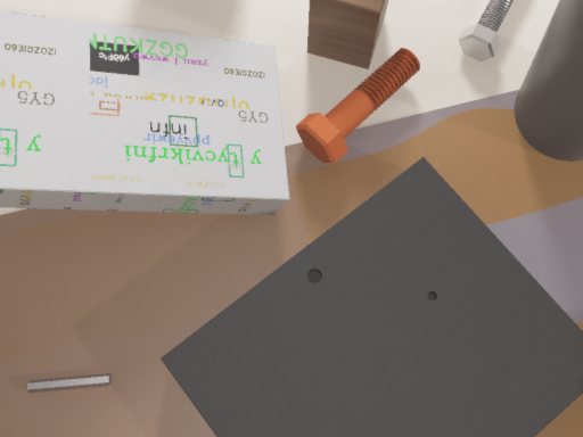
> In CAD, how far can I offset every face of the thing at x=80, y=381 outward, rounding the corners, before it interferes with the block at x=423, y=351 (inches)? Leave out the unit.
1.1
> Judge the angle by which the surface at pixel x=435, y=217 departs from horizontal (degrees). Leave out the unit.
0
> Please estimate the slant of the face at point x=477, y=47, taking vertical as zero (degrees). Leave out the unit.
1
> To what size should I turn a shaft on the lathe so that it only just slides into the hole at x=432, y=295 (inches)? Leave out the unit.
0.2
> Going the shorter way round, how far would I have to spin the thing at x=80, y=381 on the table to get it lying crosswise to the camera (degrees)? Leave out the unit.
5
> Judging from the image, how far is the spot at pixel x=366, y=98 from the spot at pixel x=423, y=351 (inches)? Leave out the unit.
5.0
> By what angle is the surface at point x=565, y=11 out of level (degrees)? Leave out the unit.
84
